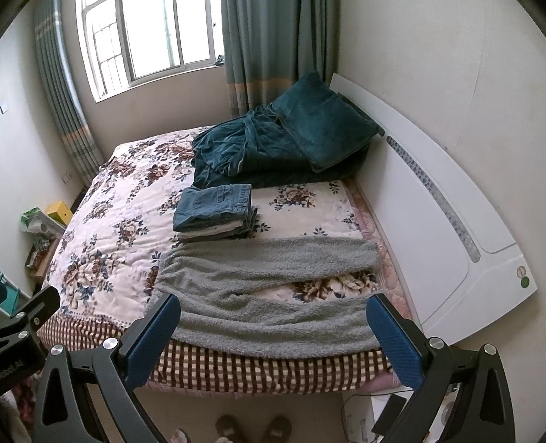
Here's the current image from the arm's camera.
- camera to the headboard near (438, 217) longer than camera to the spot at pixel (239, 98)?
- No.
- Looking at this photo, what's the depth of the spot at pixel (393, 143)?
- That's 812 mm.
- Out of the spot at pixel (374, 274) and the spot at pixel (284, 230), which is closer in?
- I'd say the spot at pixel (374, 274).
